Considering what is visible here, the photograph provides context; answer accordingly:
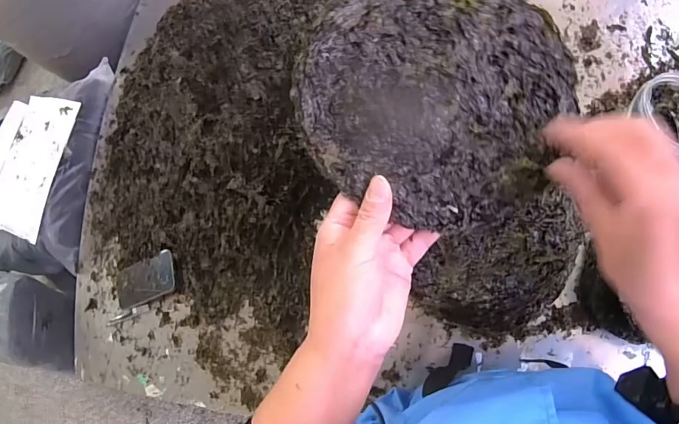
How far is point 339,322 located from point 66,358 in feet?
3.15

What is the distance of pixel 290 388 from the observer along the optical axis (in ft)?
0.92

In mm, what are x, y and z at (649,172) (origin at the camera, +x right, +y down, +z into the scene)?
(159, -24, 194)

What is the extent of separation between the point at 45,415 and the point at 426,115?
87.80 inches

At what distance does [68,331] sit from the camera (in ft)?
3.08

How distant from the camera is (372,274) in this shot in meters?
0.28

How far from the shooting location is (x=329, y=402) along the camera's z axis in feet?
0.91

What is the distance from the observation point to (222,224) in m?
0.74

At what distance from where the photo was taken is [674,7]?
25.50 inches

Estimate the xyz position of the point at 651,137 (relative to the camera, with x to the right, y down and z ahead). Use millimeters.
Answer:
(166, -44, 201)

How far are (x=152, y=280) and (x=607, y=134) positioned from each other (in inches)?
30.01

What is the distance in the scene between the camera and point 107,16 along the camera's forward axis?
3.164 ft

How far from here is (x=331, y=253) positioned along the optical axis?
291mm

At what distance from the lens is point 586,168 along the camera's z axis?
222 mm

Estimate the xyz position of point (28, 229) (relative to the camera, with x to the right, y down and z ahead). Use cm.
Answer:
(-66.1, 2.1, 78.9)

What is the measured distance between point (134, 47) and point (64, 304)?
0.63 meters
